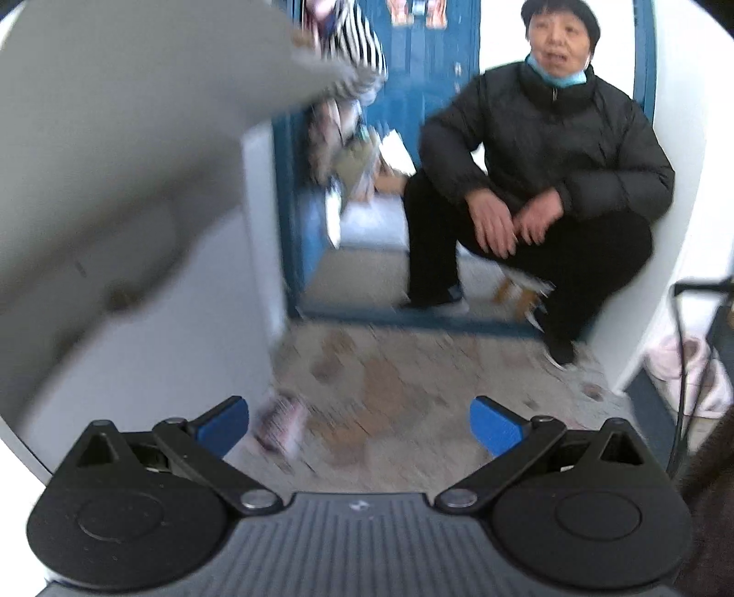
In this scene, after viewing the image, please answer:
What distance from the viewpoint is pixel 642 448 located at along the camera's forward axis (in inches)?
2.54

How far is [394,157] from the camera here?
7.373ft

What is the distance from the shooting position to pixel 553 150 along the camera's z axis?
592 millimetres

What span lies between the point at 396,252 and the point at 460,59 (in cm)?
220.5

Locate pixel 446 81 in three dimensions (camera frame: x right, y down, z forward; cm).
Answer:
(73.0, -202.5, 238.9)

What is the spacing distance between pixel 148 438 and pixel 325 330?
82.5cm

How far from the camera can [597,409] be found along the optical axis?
663mm

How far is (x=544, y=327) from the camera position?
2.839 feet

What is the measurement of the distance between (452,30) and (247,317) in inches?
119.23

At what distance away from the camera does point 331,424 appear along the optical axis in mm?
660

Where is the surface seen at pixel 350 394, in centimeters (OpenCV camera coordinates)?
(-2.6, 17.0, 72.9)

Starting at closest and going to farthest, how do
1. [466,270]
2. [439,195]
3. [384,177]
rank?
1. [439,195]
2. [466,270]
3. [384,177]

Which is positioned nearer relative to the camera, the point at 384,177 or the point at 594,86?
the point at 594,86

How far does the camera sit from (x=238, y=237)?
52.1 cm

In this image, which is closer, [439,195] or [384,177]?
[439,195]

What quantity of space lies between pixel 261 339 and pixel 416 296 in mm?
538

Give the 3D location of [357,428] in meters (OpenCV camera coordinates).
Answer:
(-0.010, 0.223, 0.656)

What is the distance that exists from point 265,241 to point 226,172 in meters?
0.26

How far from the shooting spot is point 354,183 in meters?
0.95

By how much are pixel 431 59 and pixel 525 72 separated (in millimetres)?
2376

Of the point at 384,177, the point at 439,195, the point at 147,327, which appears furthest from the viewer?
the point at 384,177

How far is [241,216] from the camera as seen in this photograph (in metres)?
0.52

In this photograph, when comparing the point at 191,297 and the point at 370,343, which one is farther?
the point at 370,343
